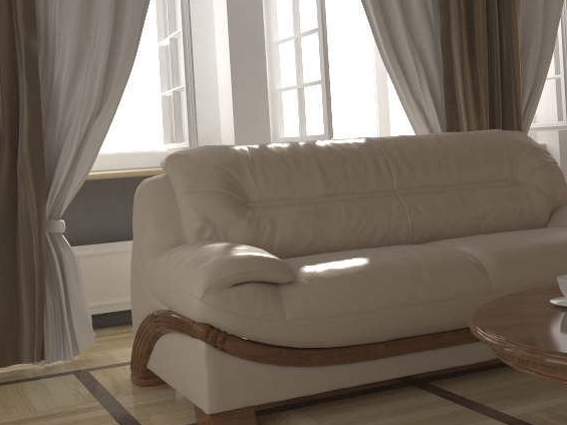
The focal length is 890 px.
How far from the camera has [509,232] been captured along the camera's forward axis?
360cm

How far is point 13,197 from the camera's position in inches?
151

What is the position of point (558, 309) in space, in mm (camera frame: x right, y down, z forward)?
(743, 261, 2401)

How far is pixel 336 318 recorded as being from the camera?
285 cm

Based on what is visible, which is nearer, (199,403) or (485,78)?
(199,403)

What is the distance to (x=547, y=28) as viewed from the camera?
4.90m

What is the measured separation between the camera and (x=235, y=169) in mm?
3409

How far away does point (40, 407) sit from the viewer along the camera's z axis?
3.26 metres

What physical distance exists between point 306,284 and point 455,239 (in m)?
0.86

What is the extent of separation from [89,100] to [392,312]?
174 cm

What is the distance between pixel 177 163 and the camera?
3432mm

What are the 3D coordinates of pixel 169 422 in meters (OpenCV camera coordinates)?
(-0.37, 0.68, 2.97)

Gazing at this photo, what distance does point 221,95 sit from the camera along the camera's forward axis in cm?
469

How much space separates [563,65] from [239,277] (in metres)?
3.20

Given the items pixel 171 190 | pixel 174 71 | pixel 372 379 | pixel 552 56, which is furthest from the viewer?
pixel 552 56

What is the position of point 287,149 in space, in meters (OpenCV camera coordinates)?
(0.02, -0.25, 3.58)

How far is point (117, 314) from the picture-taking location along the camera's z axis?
473 cm

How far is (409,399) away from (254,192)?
37.9 inches

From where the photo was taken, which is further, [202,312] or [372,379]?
[372,379]

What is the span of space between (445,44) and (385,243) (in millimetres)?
1471

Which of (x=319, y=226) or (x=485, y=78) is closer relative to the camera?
(x=319, y=226)

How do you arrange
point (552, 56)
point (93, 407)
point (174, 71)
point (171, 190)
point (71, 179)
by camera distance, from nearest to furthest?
point (93, 407) < point (171, 190) < point (71, 179) < point (174, 71) < point (552, 56)

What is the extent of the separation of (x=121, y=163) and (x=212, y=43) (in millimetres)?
820
